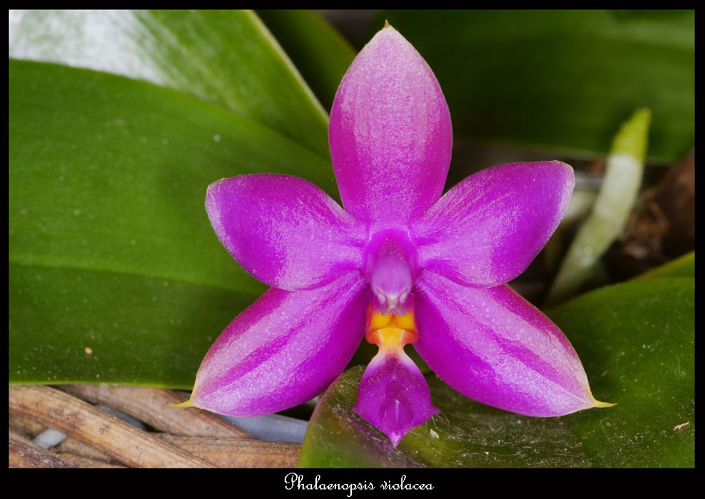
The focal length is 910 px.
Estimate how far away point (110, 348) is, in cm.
12.7
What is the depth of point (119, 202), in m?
0.130
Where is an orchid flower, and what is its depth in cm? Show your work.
Location: (390, 267)
Opposite edges: (210, 347), (547, 239)
Size in the image = sqrt((547 - 210)^2 + (347 - 239)^2) = 354 px
True size: about 4.4 cm
Depth = focal length * true size / size in the image = 910 * 4.4 / 354 = 11.3 cm
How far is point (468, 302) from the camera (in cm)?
11.6
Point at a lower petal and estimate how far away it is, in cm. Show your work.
Location: (499, 349)
Opposite edges: (414, 296), (604, 405)
Size in the image = sqrt((604 - 414)^2 + (405 - 296)^2) = 219 px
True size: about 2.8 cm
Depth = focal length * true size / size in the image = 910 * 2.8 / 219 = 11.6 cm
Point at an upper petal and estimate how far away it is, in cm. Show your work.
Location: (389, 133)
Opposite edges: (389, 26), (389, 224)
Size in the image = 224 - 26 = 198 px
True size: about 2.4 cm
Depth = focal length * true size / size in the image = 910 * 2.4 / 198 = 11.0 cm
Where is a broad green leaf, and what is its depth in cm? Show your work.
Location: (601, 438)
Opposite edges: (299, 463), (693, 363)
Size in the image = sqrt((693 - 299)^2 + (463 - 363)^2) = 406 px
True size: about 5.3 cm
Depth = focal length * true size / size in the image = 910 * 5.3 / 406 = 11.9 cm
